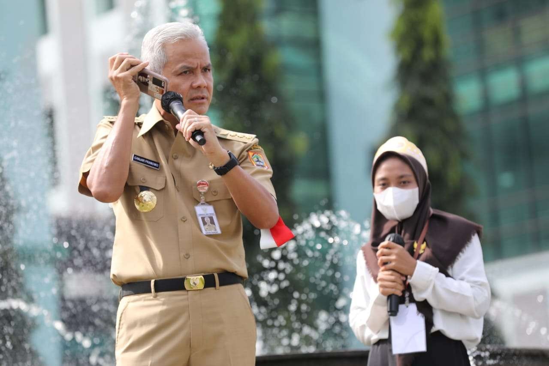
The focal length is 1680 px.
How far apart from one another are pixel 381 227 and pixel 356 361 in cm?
208

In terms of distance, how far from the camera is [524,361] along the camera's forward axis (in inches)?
333

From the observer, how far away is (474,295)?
6227 millimetres

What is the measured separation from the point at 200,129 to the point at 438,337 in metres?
2.01

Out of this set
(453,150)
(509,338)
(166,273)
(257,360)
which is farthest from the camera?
(453,150)

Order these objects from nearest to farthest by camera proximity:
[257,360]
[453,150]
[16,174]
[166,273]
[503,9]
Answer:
1. [166,273]
2. [257,360]
3. [16,174]
4. [453,150]
5. [503,9]

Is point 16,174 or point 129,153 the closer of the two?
point 129,153

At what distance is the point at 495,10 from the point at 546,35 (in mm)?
2216

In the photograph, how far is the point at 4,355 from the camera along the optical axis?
1253cm

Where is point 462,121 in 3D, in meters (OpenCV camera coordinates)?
(3.86, -1.26, 34.53)

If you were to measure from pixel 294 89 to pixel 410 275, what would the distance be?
1175 inches

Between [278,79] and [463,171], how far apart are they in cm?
469

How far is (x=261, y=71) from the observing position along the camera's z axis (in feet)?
103

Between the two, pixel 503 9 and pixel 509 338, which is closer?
pixel 509 338

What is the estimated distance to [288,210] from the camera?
30.2m

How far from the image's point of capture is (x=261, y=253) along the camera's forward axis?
2566 cm

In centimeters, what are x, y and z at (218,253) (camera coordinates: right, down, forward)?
(-16, 20, 486)

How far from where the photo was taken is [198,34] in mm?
5309

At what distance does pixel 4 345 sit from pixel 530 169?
87.7ft

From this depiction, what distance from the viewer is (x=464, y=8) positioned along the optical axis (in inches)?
1585

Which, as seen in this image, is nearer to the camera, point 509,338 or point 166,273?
point 166,273

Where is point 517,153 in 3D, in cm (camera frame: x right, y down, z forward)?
(565, -69, 3909)

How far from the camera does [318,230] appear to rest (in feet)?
81.3
